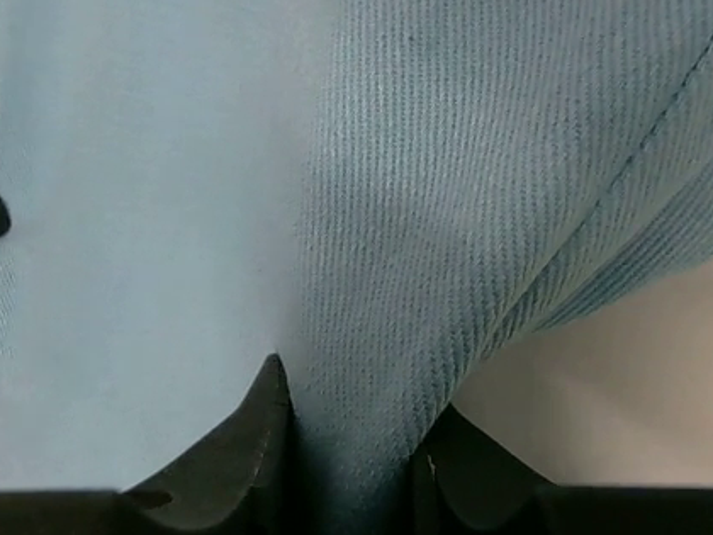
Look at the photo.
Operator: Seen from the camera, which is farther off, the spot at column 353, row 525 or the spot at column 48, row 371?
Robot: spot at column 48, row 371
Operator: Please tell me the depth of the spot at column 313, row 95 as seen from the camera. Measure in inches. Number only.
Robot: 6.0
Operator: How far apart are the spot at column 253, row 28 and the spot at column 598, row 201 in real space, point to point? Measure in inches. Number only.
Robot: 4.1
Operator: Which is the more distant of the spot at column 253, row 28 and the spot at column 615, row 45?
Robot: spot at column 253, row 28
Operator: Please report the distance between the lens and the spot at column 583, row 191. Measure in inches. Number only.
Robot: 4.7
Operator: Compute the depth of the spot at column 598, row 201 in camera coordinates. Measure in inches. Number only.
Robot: 4.9
